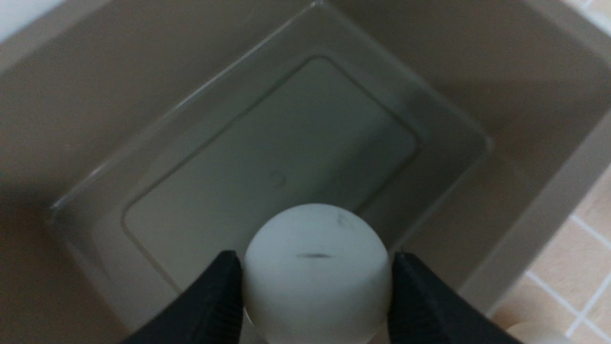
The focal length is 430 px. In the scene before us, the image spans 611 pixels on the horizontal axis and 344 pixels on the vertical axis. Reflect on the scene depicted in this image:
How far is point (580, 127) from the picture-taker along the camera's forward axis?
213 mm

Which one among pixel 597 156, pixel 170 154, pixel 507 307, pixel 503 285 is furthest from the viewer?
pixel 170 154

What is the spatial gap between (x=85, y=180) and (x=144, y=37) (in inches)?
4.07

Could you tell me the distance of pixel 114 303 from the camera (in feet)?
0.821

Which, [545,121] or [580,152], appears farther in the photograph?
[545,121]

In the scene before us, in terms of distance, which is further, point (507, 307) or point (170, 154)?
point (170, 154)

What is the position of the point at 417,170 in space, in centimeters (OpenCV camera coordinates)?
(7.2, -0.5, 28.4)

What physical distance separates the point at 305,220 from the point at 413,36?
0.693 feet

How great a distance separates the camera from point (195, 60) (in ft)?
0.912

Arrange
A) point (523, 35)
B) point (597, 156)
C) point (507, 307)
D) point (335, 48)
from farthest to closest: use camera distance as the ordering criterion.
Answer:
point (335, 48) > point (507, 307) > point (523, 35) > point (597, 156)

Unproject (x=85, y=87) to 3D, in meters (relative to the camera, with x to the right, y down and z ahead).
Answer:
(-0.117, -0.047, 0.228)

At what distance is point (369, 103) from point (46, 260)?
221 mm

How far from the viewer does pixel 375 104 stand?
30.1 cm

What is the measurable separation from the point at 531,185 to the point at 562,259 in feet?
0.306

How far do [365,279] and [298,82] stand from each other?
0.730 feet

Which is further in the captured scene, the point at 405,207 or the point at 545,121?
the point at 405,207

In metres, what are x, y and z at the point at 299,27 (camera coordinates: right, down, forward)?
(-0.006, -0.111, 0.322)

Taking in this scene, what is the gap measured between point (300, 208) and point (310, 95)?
0.638ft

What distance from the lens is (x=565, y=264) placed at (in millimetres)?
265

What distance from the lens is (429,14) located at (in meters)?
0.263

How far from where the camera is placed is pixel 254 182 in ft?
0.914

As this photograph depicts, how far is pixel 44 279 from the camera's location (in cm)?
22.6

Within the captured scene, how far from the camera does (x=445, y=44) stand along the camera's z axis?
0.268 meters
